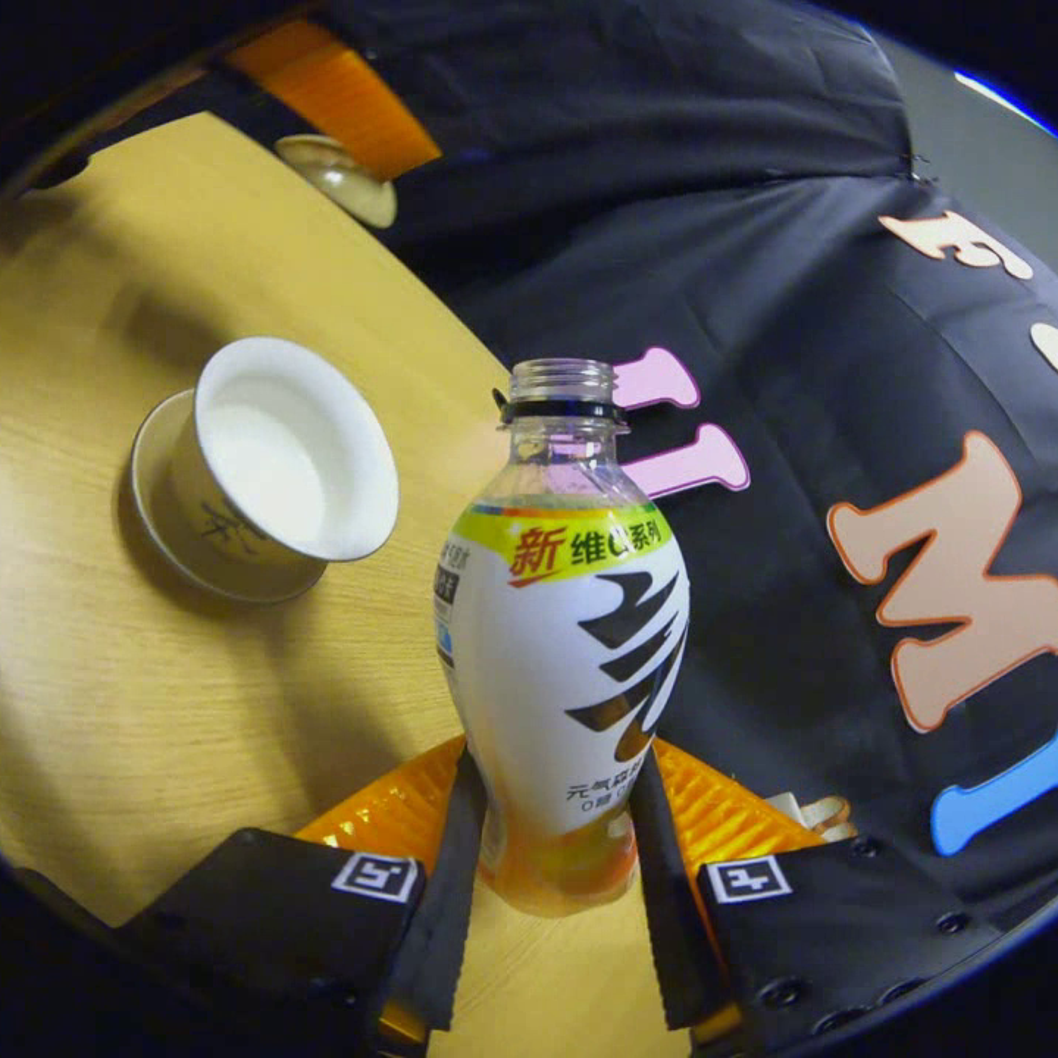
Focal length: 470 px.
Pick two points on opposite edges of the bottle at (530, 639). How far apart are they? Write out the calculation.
Actual size ≈ 5.2 cm
Edge pixels: (438, 639), (685, 639)
Size in pixels = 685 - 438 = 247 px
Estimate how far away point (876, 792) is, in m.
0.436
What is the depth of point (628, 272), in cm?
73.5
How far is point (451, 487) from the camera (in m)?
0.407
